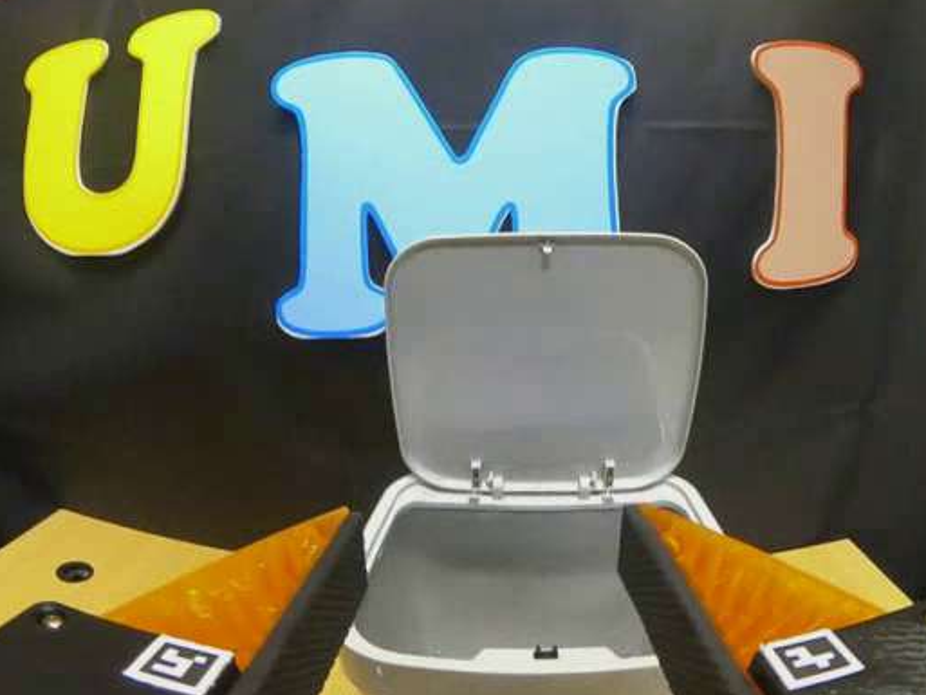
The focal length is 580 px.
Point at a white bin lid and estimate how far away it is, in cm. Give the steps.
Position in the image: (544, 320)
Edge pixels: (388, 362), (699, 362)
Size in pixels = 699 - 388 = 311 px
Actual size ~ 18.5 cm
Depth = focal length * actual size / size in pixels = 580 * 18.5 / 311 = 34.5 cm
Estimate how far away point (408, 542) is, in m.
0.349
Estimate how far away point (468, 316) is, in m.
0.326
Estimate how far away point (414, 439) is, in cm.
35.2
